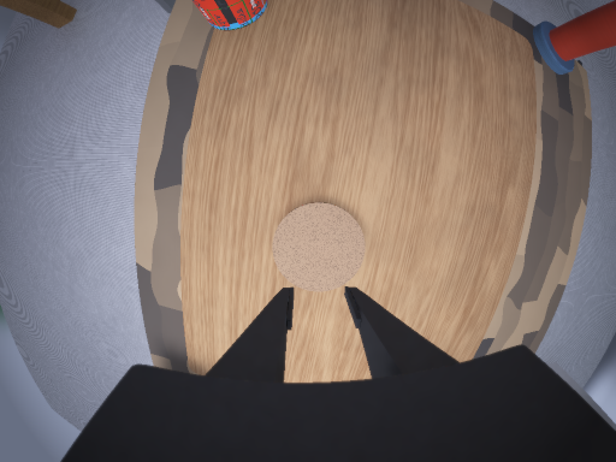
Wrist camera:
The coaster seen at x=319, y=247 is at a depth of 25.7 centimeters.
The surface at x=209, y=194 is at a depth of 25.2 centimeters.
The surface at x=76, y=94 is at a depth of 98.5 centimeters.
